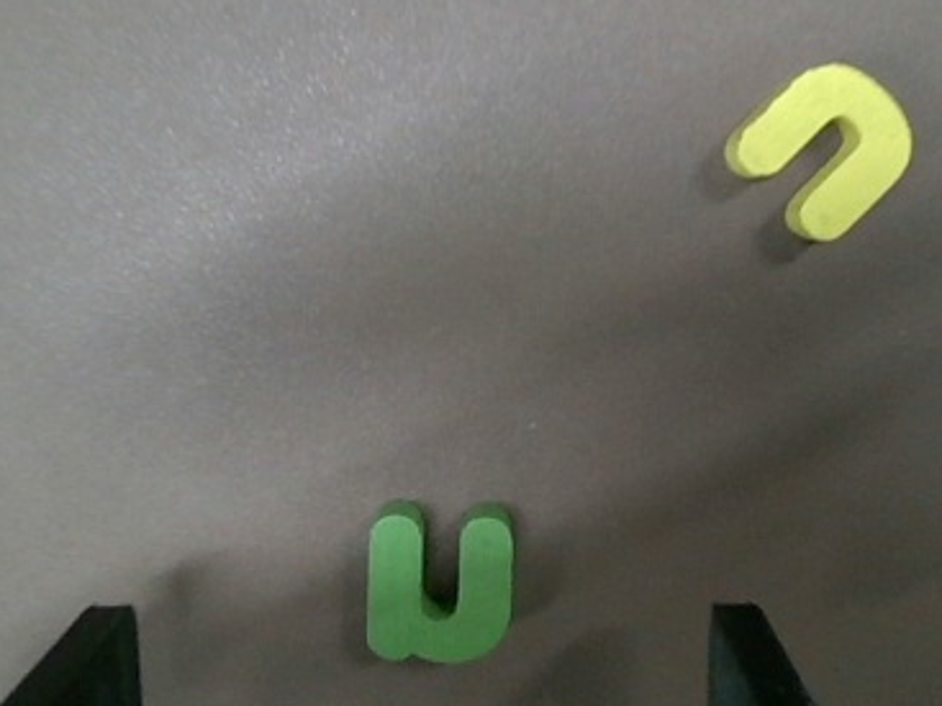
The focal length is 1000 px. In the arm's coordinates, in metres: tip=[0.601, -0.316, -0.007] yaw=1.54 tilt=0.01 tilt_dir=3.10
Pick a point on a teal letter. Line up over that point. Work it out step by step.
Teal letter: at (409, 625)
Spot straight below the gripper: (425, 629)
Gap right in the image ≈ -0.003 m
Gap up in the image ≈ 0.003 m
Image right, in the arm's axes = (cos(yaw), sin(yaw)) = (cos(1.54), sin(1.54)) = (0.031, 1.000)
Image up, in the arm's axes = (-sin(yaw), cos(yaw)) = (-1.000, 0.031)
Move = gap right * image right + gap up * image up = -0.003 * (0.031, 1.000) + 0.003 * (-1.000, 0.031) = (-0.003, -0.003) m
New position = tip + move = (0.601, -0.316) + (-0.003, -0.003) = (0.598, -0.319) m
Distance to move = sqrt((-0.003)^2 + (-0.003)^2) = 0.004 m
Already lined up (within 0.02 m)? 0.004 < 0.02, so yes
